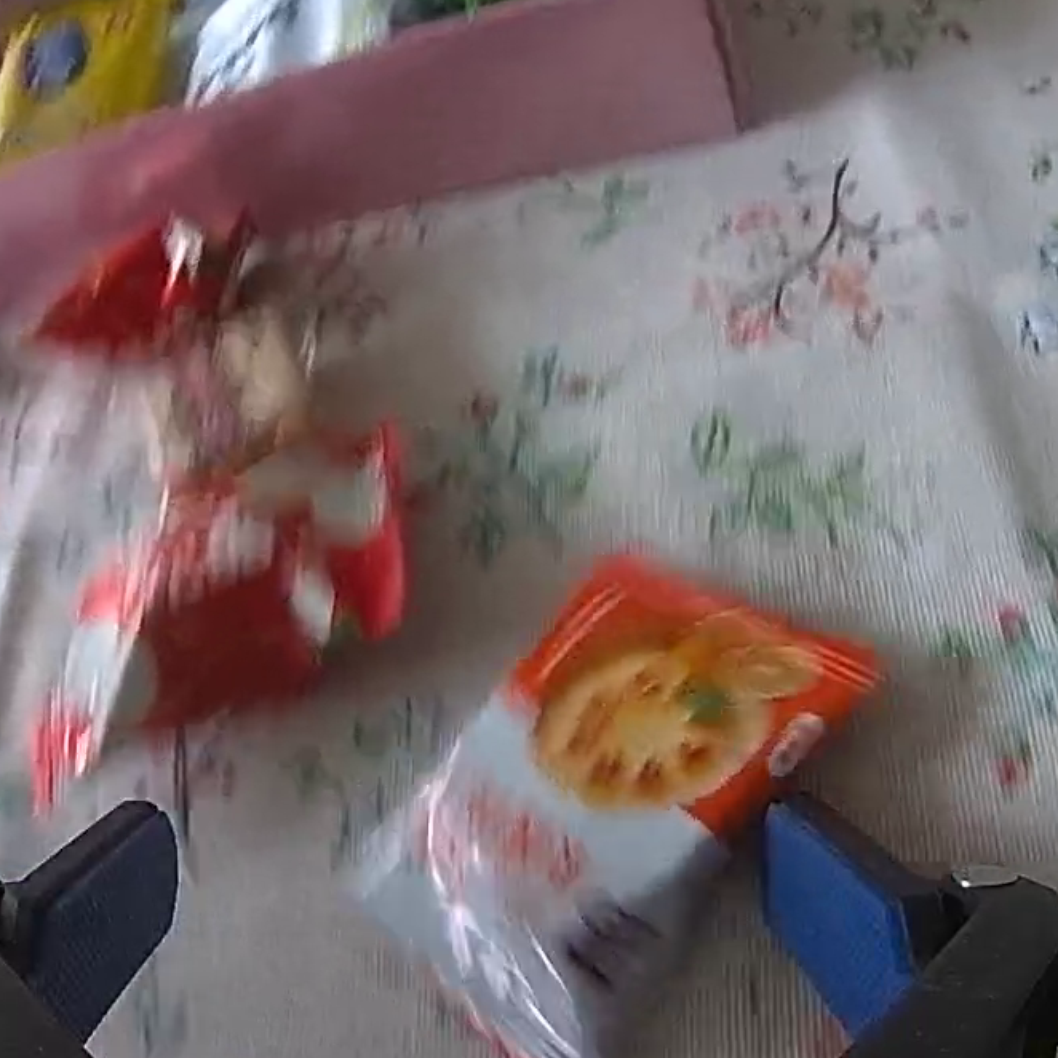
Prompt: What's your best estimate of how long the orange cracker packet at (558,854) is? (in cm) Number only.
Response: 6.8

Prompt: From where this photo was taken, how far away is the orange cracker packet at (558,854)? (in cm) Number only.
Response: 15.5

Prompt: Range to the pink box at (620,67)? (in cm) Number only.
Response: 23.8

